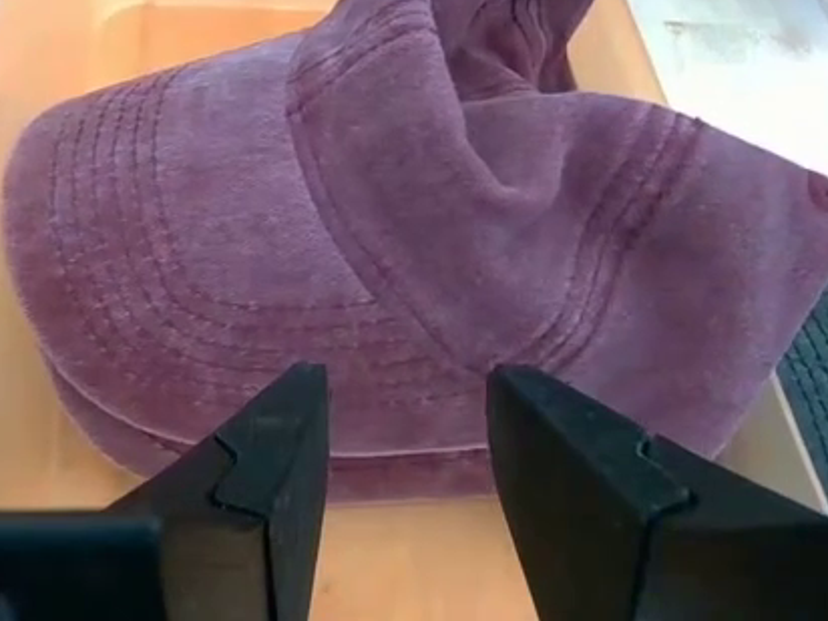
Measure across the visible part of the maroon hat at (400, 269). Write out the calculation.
Actual span ≈ 16.0 cm
Edge pixels: (97, 441), (678, 113)
Span in pixels = sqrt((678 - 97)^2 + (441 - 113)^2) = 667 px
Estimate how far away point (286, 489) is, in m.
0.07
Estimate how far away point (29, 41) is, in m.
0.19
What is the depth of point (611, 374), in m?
0.15
